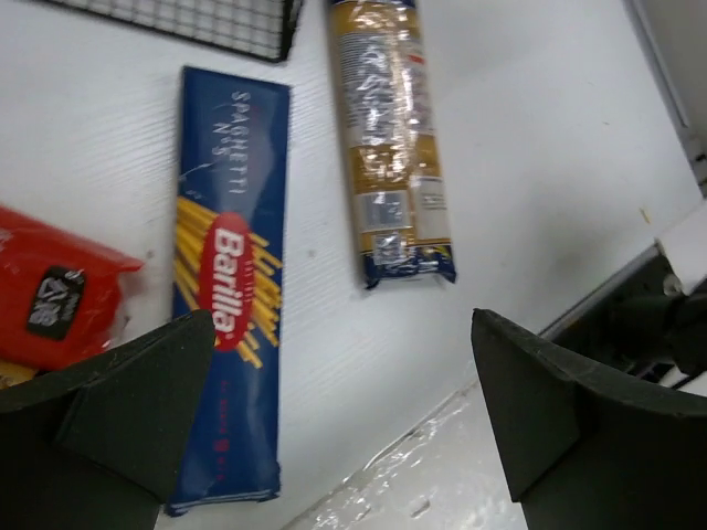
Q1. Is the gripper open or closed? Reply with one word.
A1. Open

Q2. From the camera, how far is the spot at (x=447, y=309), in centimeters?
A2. 36.4 centimetres.

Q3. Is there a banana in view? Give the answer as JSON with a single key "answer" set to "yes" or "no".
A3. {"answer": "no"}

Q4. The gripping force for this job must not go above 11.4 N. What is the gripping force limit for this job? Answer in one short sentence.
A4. The gripping force limit is 11.4 N.

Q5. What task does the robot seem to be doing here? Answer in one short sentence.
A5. It seems to be picking up or sorting packaged food on a white surface.

